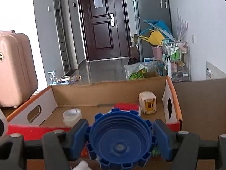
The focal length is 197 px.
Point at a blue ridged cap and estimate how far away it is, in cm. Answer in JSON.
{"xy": [120, 134], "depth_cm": 13.5}
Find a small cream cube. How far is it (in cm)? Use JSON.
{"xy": [148, 103], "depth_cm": 44.2}
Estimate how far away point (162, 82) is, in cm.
48.6
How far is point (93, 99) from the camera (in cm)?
52.5
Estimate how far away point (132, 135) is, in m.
0.134
